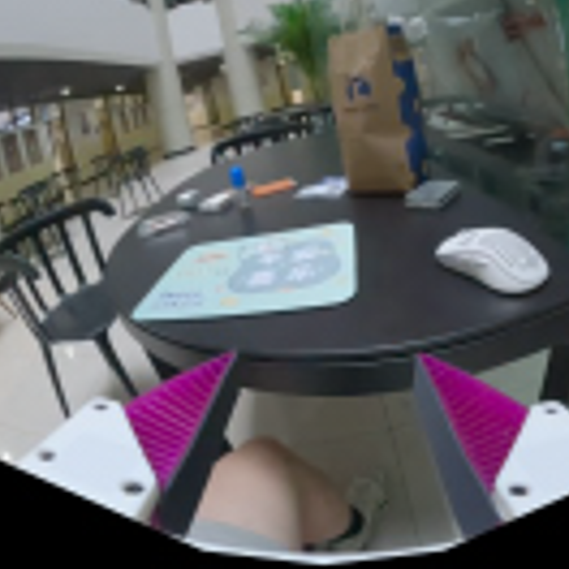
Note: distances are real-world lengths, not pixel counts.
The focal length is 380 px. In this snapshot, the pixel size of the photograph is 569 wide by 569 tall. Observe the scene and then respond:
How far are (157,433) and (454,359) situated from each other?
0.244 metres

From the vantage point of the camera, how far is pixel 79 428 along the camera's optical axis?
92 millimetres

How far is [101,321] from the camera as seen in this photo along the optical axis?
113.0 centimetres

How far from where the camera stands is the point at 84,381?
1.729 metres

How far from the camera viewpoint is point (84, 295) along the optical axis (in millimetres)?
1331

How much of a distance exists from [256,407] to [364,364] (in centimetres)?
125.1

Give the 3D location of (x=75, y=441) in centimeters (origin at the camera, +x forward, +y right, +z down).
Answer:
(8.5, -5.8, 4.6)

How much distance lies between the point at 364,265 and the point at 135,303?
290 millimetres

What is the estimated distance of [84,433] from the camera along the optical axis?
0.295 ft

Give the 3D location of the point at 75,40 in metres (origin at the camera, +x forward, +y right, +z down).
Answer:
(4.257, -3.431, -3.544)

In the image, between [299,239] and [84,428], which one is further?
[299,239]

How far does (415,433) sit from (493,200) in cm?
89.3

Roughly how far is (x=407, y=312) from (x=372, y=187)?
0.378 meters

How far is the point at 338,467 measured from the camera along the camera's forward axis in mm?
1099

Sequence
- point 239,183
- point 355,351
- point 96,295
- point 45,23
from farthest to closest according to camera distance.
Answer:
point 45,23, point 96,295, point 239,183, point 355,351

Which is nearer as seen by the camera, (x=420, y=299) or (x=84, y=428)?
(x=84, y=428)

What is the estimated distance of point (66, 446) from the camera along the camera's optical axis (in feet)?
0.269

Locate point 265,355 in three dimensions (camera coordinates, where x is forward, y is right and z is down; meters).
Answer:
(0.323, -0.017, 0.062)

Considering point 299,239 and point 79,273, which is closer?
point 299,239

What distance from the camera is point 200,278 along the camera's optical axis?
492 millimetres

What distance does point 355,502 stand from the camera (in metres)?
0.876

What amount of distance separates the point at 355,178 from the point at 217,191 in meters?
0.420

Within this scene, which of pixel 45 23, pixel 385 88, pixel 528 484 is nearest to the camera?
pixel 528 484
